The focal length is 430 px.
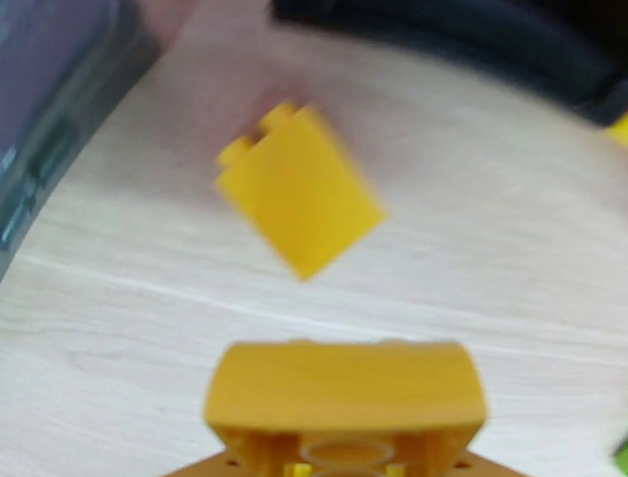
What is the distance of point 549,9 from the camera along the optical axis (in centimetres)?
13.1

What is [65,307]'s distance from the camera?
144 mm

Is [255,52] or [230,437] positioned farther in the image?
[255,52]

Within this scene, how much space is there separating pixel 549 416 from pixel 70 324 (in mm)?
240

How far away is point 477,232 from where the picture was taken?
0.156 m

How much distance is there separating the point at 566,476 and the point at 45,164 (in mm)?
323

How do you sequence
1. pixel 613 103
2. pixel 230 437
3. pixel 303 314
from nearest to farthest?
pixel 230 437 → pixel 613 103 → pixel 303 314

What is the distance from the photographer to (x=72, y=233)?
5.43 inches

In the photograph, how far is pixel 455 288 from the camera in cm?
16.1

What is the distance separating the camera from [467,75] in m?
0.140

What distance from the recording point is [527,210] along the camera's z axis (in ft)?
0.512

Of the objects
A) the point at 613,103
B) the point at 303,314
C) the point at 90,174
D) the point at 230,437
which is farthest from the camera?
the point at 303,314

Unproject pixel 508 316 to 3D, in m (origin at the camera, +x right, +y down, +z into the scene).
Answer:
(0.084, 0.034, 0.168)

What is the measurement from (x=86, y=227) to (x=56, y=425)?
103mm

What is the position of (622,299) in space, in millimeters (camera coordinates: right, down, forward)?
(163, 32, 176)

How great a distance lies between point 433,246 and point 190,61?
111 mm

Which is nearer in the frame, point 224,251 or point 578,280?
point 224,251

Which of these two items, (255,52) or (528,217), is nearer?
(255,52)

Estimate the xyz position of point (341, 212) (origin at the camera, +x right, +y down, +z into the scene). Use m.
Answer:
(0.007, -0.007, 0.116)

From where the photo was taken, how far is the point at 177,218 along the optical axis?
5.58 inches

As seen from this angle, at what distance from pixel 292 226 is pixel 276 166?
1.7 centimetres

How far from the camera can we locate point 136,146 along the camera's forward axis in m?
0.134

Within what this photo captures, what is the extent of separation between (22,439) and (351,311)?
186 millimetres
